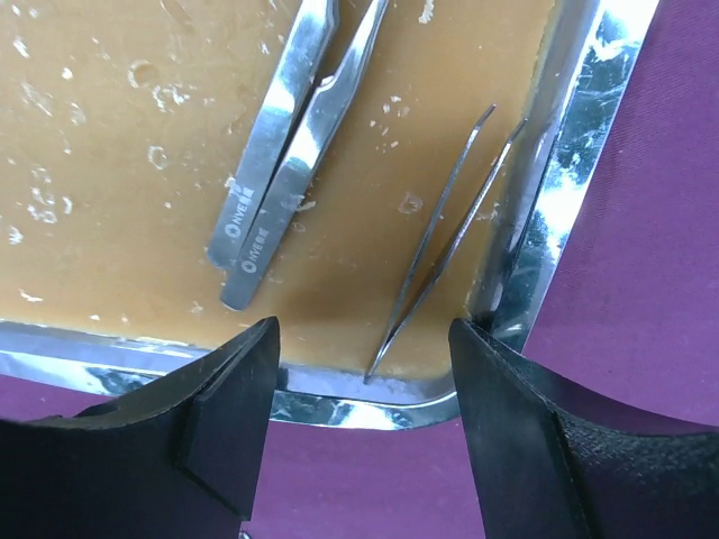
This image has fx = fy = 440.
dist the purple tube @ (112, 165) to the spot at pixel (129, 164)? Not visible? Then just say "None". None
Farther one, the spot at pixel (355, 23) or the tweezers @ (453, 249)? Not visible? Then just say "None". Of the spot at pixel (355, 23) and the tweezers @ (453, 249), the camera is farther from the tweezers @ (453, 249).
